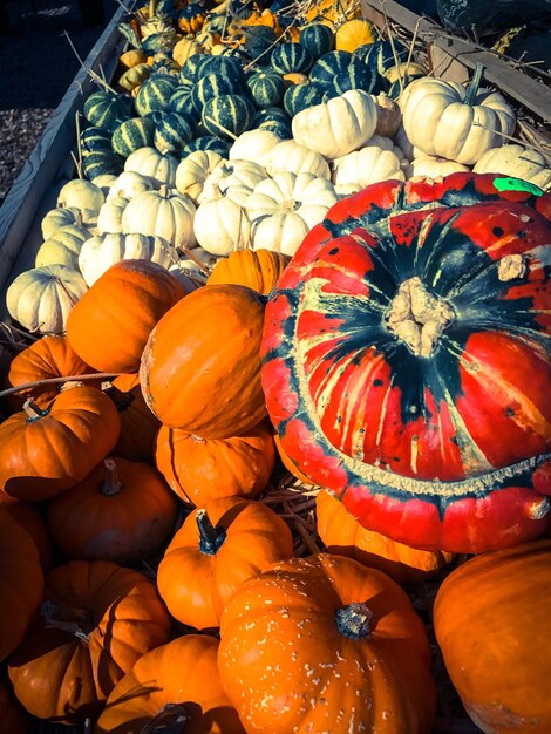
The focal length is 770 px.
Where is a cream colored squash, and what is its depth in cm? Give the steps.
Position in the image: (455, 119)
Edge pixels: (400, 106), (514, 129)
Size in the image = √((514 − 400)² + (129 − 106)²) = 116 px
Physical size ≈ 11.9 cm
Depth = focal length × physical size / size in the image = 770 × 11.9 / 116 = 79.0 cm
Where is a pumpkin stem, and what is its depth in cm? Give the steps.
Position in the image: (168, 720)
Edge pixels: (140, 733), (186, 712)
Size in the image = √((186 − 140)² + (733 − 712)²) = 51 px
Physical size ≈ 2.8 cm
Depth = focal length × physical size / size in the image = 770 × 2.8 / 51 = 42.3 cm
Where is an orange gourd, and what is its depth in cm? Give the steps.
Position in the image: (86, 639)
Edge pixels: (29, 711), (137, 571)
Size in the image = √((137 − 29)² + (711 − 571)²) = 177 px
Physical size ≈ 11.3 cm
Depth = focal length × physical size / size in the image = 770 × 11.3 / 177 = 49.2 cm
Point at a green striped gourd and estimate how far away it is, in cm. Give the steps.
Position in the image: (228, 115)
Edge pixels: (202, 120), (253, 110)
Size in the image = √((253 − 202)² + (120 − 110)²) = 52 px
Physical size ≈ 6.8 cm
Depth = focal length × physical size / size in the image = 770 × 6.8 / 52 = 100.7 cm
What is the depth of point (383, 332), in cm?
43.6
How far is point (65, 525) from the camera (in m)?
0.563
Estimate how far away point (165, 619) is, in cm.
52.1
